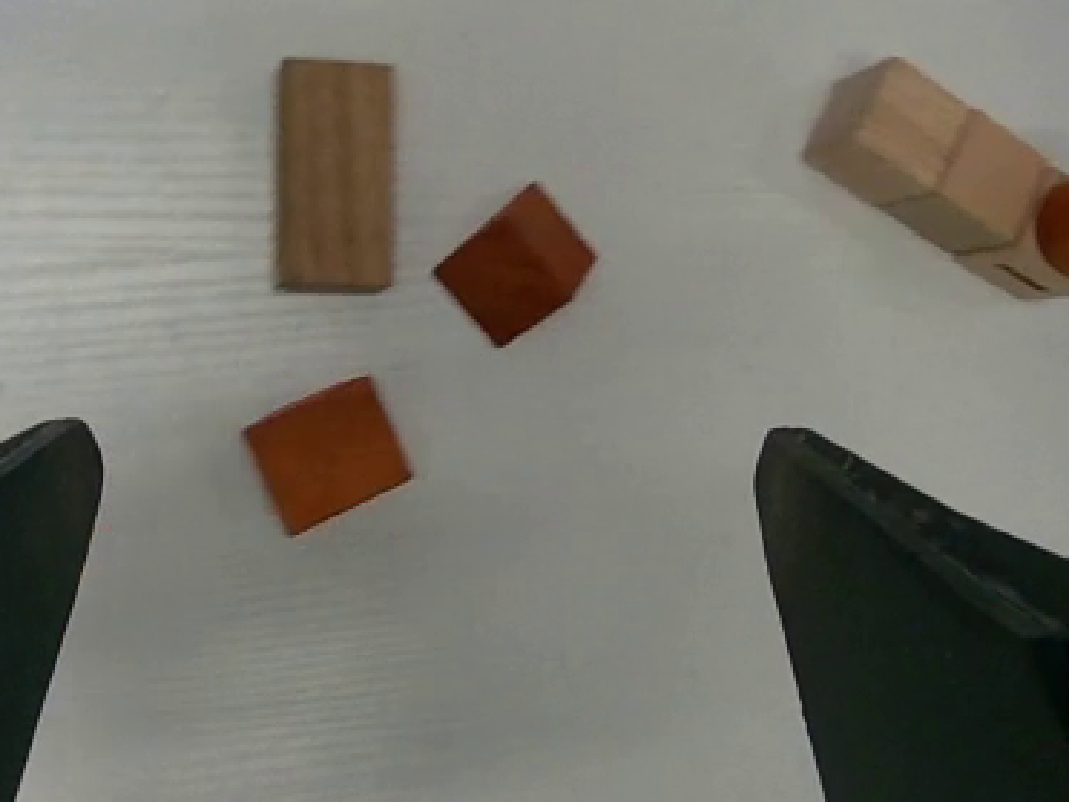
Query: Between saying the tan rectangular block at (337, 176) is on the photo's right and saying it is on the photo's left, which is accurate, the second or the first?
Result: the second
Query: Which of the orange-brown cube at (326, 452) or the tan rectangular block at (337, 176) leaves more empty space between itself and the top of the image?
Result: the orange-brown cube
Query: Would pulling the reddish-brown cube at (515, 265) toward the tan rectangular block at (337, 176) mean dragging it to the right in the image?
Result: no
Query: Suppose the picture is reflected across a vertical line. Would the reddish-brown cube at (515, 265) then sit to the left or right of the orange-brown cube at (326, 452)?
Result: left
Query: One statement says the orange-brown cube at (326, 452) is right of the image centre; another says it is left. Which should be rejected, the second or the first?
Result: the first
